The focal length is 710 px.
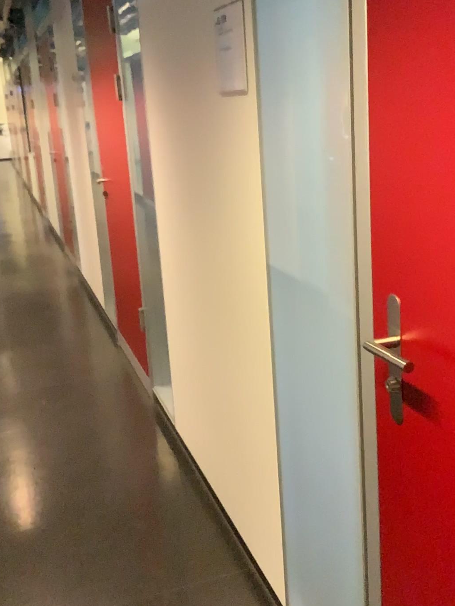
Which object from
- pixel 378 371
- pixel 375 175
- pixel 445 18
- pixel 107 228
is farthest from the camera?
pixel 107 228

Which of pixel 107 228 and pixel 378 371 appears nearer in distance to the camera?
pixel 378 371

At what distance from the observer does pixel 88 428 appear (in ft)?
11.2

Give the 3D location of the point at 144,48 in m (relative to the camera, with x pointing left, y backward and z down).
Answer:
(0.31, -2.65, -0.96)

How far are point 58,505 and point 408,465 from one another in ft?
6.09

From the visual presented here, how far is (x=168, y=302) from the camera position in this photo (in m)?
3.03

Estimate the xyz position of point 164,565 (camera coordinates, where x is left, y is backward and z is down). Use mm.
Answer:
(201, -2392, 847)

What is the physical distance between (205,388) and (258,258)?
88 centimetres

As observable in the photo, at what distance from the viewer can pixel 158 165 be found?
2.80m

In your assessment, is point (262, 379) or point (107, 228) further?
point (107, 228)

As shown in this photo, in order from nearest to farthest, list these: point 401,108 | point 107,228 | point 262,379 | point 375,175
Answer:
point 401,108, point 375,175, point 262,379, point 107,228

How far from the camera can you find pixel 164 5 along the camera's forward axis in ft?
7.79

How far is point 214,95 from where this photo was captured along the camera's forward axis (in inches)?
78.2

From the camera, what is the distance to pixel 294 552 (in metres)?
1.94

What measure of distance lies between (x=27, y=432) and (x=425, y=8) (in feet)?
9.49

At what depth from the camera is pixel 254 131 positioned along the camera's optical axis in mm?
1715

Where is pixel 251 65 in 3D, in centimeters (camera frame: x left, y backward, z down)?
(-6, -167, -57)

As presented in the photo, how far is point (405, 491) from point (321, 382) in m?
0.35

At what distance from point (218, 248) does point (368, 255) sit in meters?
0.95

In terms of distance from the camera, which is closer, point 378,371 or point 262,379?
point 378,371

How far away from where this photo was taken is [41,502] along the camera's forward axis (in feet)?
9.22

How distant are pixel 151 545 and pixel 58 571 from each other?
0.31m

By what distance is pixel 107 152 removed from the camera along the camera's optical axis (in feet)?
12.8
